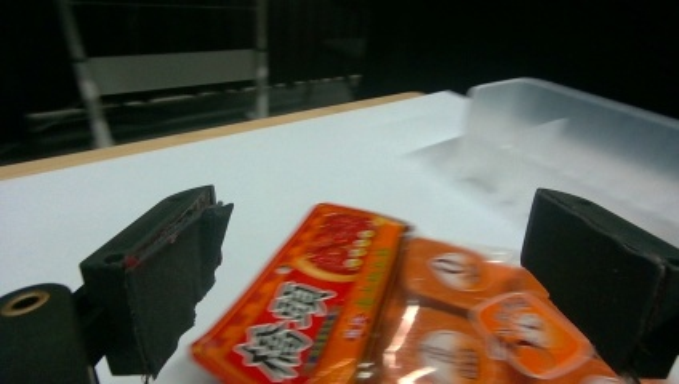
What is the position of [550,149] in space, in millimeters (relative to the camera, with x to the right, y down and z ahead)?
(260, -52, 423)

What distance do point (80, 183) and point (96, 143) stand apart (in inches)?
55.40

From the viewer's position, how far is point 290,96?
2.31 metres

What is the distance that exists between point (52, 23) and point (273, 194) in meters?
1.69

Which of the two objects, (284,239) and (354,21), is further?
(354,21)

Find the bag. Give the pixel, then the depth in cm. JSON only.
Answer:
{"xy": [337, 304], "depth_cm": 21.4}

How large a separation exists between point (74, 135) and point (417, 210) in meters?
1.79

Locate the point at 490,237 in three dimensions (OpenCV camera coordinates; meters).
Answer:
(0.135, 0.041, 0.305)

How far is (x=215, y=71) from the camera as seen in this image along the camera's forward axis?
1.66m

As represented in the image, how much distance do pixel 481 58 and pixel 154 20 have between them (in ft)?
4.81

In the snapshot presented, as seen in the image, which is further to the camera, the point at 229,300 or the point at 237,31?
the point at 237,31

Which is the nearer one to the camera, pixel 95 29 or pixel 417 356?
pixel 417 356

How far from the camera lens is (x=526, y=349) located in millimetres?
185

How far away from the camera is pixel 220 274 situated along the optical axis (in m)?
0.24

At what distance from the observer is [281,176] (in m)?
0.35

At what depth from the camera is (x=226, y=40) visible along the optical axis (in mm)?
1883

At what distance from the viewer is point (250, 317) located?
7.97 inches

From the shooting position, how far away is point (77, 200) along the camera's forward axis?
0.935 ft
